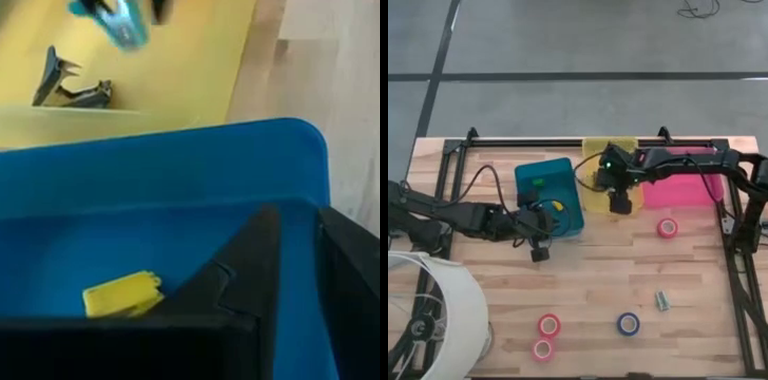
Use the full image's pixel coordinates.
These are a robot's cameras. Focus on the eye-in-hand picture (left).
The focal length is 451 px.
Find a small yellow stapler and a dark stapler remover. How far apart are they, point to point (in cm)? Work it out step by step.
Small yellow stapler: pixel (125, 294), depth ≈ 23.4 cm
Dark stapler remover: pixel (49, 78), depth ≈ 29.7 cm
Offset across the image ≈ 14.1 cm
Depth offset = 29.7 − 23.4 = 6.3 cm
Straight-line distance = √(offset across the image² + depth offset²) = √(14.1² + 6.3²) = 15.4 cm
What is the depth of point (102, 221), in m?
0.274
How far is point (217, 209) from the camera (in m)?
0.258
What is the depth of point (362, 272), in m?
0.071
